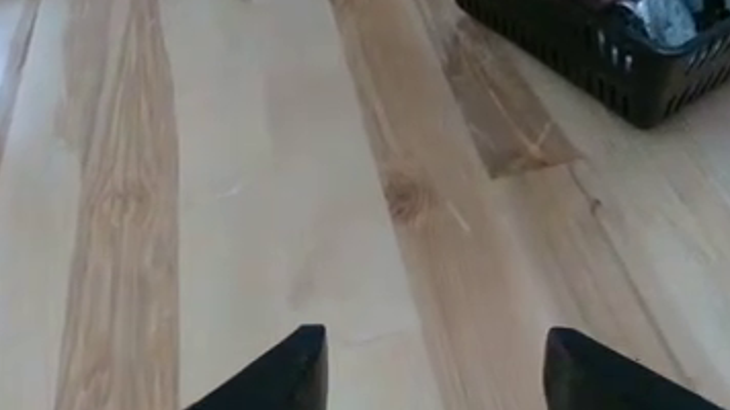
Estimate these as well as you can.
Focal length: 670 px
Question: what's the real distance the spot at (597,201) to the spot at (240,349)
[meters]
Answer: 0.147 meters

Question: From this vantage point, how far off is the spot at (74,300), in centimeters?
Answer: 26.5 centimeters

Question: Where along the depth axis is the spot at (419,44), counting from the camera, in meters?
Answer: 0.343 meters

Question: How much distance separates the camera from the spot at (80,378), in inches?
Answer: 9.5 inches

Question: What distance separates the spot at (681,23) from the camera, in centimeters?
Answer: 28.0 centimeters

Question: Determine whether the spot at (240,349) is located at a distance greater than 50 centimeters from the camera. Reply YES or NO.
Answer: NO

